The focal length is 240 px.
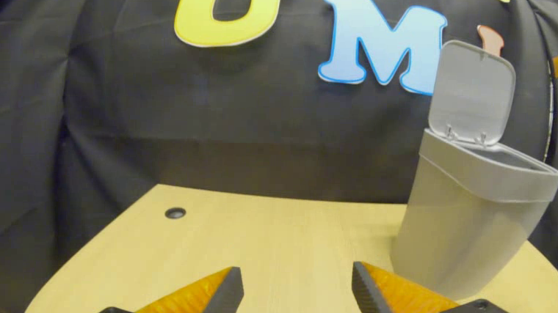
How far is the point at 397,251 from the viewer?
0.393 meters

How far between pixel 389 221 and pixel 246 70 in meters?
0.591

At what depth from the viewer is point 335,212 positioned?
1.982 feet

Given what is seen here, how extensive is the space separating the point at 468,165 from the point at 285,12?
0.581 m

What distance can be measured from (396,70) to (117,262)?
2.733ft

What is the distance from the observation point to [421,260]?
11.36 inches

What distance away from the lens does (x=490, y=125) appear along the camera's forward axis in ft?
1.119

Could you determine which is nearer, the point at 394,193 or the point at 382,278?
the point at 382,278

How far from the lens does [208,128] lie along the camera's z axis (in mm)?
638

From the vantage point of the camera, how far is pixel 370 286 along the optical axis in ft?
0.326

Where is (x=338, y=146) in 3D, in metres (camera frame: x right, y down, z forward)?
(0.159, -0.030, 0.611)

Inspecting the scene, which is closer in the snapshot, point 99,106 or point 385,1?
point 385,1

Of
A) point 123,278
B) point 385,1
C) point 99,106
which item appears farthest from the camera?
point 99,106

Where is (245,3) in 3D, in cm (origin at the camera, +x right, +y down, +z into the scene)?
(-9.9, -48.0, 51.2)

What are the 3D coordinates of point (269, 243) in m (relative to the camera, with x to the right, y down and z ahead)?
(-0.023, 0.210, 0.467)

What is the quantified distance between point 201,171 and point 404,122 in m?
0.606

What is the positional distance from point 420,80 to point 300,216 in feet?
1.724

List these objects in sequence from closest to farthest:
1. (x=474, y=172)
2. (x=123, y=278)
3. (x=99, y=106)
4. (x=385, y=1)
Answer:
1. (x=474, y=172)
2. (x=123, y=278)
3. (x=385, y=1)
4. (x=99, y=106)

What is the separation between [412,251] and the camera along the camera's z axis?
32.8cm

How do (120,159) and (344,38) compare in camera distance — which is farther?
(120,159)

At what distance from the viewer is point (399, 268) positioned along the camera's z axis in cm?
35.5

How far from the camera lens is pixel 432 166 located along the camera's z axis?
0.338 m

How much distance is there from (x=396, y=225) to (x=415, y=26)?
0.624m
